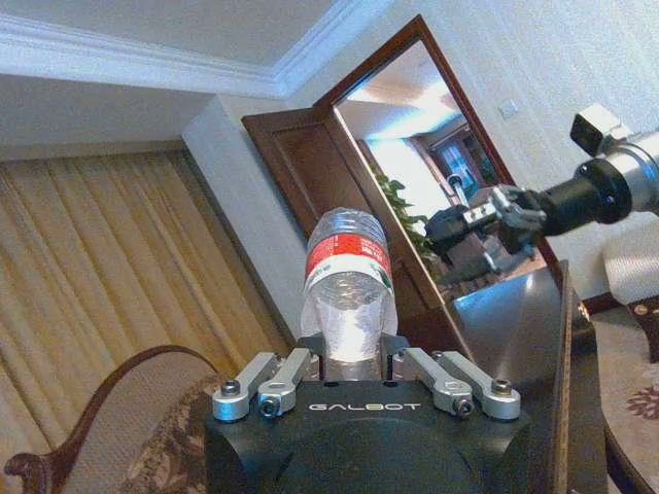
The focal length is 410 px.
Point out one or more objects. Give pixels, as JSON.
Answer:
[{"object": "bottle", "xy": [349, 278]}]

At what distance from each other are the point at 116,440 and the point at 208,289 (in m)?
1.402

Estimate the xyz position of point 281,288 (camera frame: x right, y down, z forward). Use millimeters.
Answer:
(-319, 235, 2605)

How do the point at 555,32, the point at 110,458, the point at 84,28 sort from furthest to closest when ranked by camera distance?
the point at 555,32
the point at 84,28
the point at 110,458

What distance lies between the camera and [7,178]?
2170 millimetres

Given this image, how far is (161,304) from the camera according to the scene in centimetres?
250.8

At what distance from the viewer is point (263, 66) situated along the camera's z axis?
289.1 cm

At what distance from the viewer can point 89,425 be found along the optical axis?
1.504m

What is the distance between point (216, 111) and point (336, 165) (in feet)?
2.699

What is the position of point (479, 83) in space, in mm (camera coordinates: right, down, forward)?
(872, -992, 2377)

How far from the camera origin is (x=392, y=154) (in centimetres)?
295.1

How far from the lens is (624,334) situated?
6.584 feet

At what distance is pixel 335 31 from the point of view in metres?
2.716

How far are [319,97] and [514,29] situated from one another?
1.302m

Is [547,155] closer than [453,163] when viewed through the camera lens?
Yes

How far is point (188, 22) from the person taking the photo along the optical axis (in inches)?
83.39

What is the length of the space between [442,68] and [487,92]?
0.311 m

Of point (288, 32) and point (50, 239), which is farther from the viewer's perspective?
point (288, 32)
